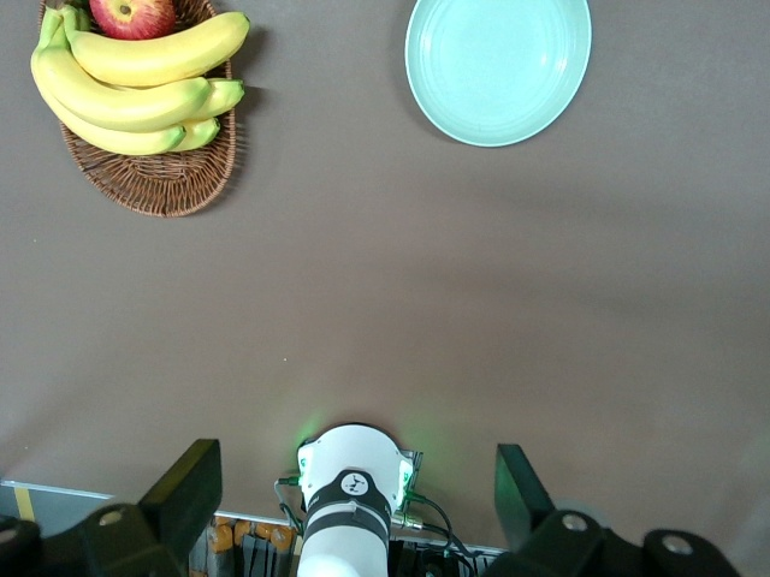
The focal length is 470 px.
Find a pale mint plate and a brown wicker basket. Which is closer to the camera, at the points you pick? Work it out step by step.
Pale mint plate: at (496, 66), depth ~ 52.2 cm
Brown wicker basket: at (166, 185), depth ~ 58.0 cm
Comparison: 52.2 < 58.0
Closer to the camera: pale mint plate
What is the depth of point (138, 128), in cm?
47.0
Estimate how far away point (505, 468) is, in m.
0.136
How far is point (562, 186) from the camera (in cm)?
58.0
